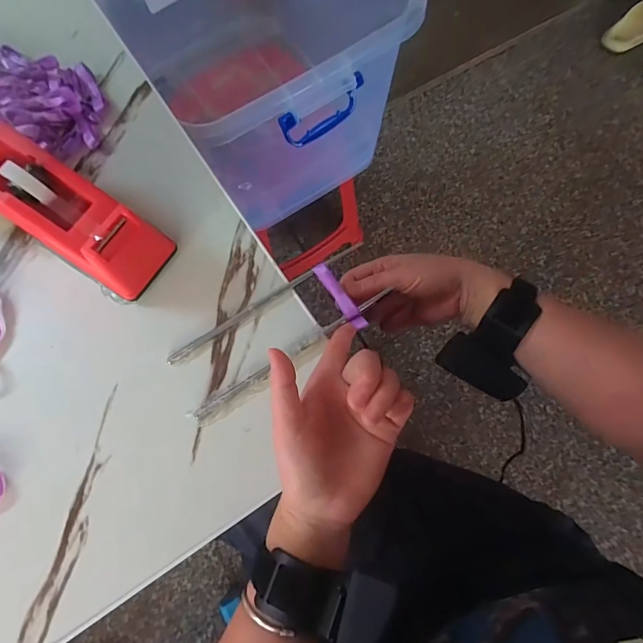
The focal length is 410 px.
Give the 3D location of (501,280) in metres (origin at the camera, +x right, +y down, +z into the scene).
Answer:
(0.151, -0.035, 0.347)

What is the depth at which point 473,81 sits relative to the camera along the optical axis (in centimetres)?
122.4

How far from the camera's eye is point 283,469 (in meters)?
0.26

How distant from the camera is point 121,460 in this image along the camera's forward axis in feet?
1.02

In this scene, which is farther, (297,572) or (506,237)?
(506,237)

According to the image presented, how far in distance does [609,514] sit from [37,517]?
43.34 inches

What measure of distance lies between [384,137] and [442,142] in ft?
0.54

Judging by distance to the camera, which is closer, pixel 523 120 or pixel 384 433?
pixel 384 433

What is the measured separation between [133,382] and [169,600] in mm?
814

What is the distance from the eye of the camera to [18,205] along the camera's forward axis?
302 millimetres

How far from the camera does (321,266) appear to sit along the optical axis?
13.44 inches

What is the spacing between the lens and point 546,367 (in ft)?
1.09

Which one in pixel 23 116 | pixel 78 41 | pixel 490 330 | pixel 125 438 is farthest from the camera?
pixel 78 41

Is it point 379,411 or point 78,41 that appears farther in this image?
point 78,41

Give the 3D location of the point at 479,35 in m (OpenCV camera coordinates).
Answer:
(0.501, -0.906, 1.306)

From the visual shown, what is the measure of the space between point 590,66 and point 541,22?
0.21 meters

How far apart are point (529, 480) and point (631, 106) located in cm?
106.4

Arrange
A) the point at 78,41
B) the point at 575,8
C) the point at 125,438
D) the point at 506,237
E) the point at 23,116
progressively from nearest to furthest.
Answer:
1. the point at 125,438
2. the point at 23,116
3. the point at 78,41
4. the point at 506,237
5. the point at 575,8

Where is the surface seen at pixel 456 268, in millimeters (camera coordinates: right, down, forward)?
(113, -45, 348)

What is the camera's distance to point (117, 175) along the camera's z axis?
38.5 centimetres

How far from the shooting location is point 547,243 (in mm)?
1084

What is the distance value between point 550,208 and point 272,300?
1.06m

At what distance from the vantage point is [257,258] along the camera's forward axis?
13.95 inches
